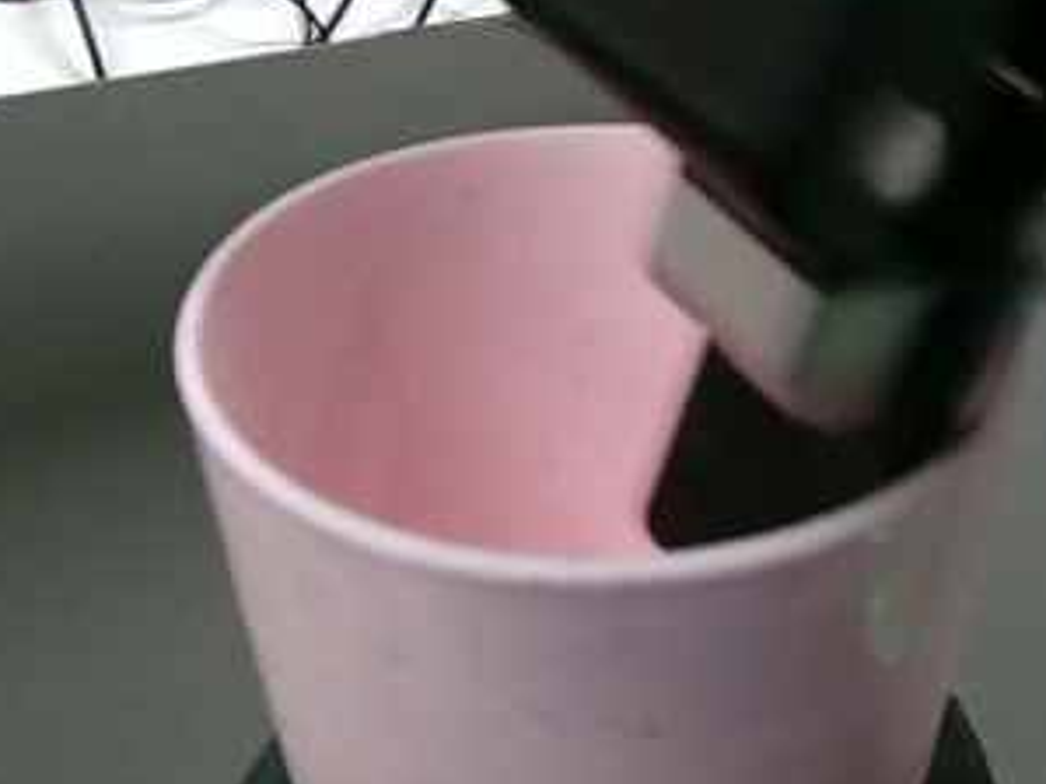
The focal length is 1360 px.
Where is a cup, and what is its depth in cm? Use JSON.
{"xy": [610, 771], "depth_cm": 9.0}
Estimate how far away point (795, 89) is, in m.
0.083
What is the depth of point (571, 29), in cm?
9.3
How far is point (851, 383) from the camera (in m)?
0.099
